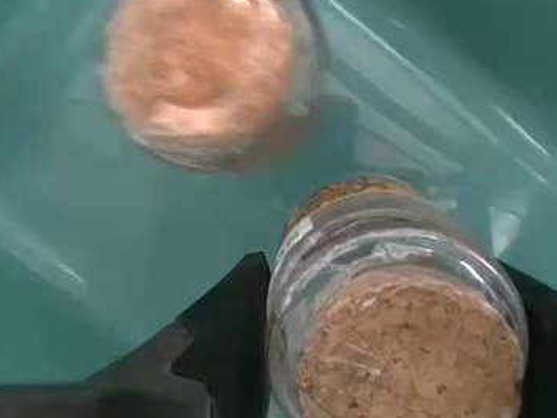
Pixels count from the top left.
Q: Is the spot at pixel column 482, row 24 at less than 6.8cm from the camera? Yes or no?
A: no
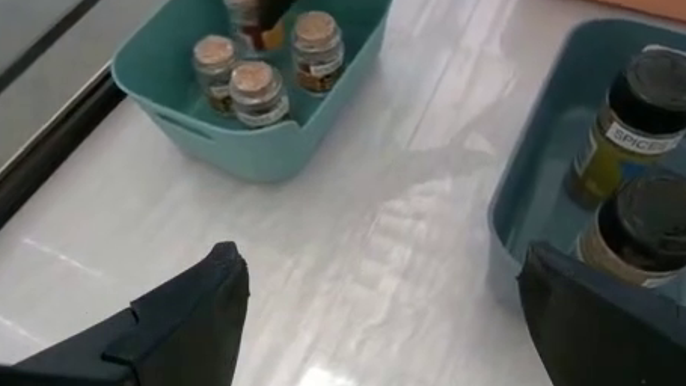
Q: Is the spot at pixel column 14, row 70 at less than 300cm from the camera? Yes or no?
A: yes
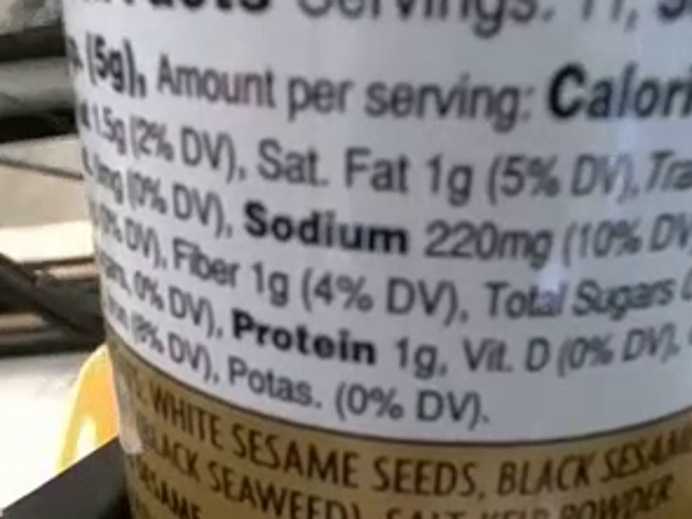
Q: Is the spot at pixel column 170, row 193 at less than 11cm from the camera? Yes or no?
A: yes
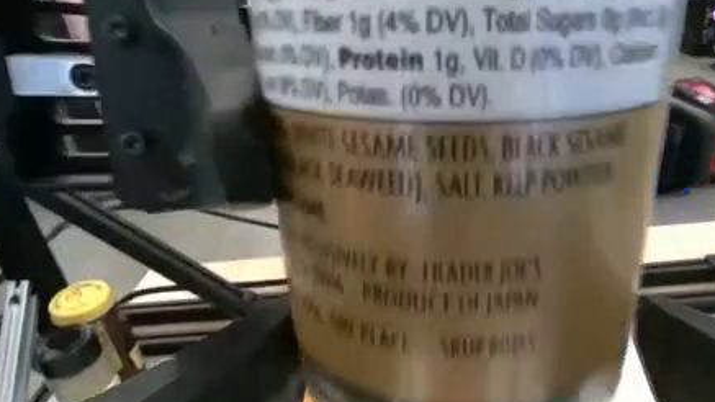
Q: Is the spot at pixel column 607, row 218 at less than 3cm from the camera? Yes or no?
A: no
